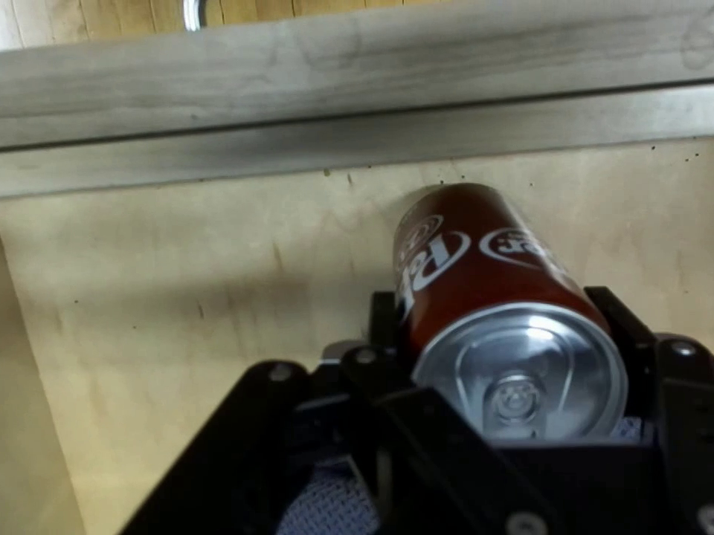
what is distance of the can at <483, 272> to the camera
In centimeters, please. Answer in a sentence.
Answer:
In camera coordinates, the can at <483, 272> has a depth of 13.8 cm.
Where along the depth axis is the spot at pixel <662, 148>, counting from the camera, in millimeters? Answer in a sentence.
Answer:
The z-distance from the camera to the spot at pixel <662, 148> is 209 mm.
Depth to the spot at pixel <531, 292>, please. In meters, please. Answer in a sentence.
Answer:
The distance from the camera to the spot at pixel <531, 292> is 0.127 m.
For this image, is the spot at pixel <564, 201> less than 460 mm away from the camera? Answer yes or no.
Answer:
yes
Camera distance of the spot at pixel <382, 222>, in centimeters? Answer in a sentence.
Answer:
Along the camera's viewing axis, the spot at pixel <382, 222> is 23.4 cm out.
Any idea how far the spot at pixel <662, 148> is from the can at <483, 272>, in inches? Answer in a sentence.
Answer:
The estimated distance from the can at <483, 272> to the spot at pixel <662, 148> is 4.9 in.
